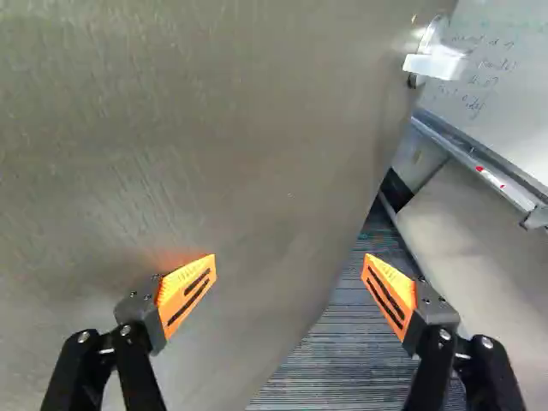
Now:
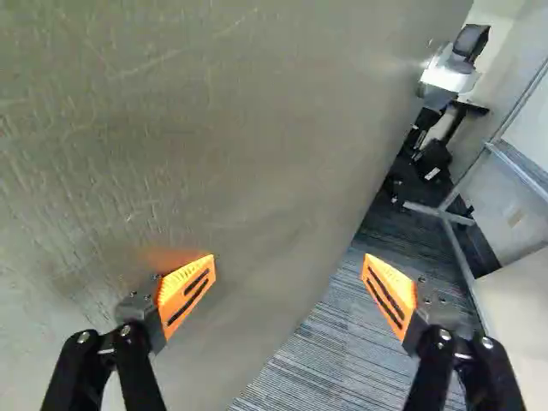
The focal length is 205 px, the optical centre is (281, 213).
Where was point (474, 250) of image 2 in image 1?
[395, 190]
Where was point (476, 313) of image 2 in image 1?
[403, 239]
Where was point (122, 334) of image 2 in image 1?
on the gripper
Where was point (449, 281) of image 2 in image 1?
[378, 220]
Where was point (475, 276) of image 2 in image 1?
[396, 210]
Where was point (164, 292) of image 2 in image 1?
moved
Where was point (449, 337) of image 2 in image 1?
on the gripper
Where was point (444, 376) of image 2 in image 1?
on the gripper
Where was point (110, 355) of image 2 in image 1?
on the gripper
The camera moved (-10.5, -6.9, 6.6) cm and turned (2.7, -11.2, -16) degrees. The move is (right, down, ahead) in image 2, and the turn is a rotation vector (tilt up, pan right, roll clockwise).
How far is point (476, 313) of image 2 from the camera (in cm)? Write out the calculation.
Match in image 1: (403, 239)
Lens distortion: too large to triangulate
Depth ≈ 109.0 cm
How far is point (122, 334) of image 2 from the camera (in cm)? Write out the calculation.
Match in image 1: it moves with the camera, so can't triangulate
Depth ≈ 10.0 cm
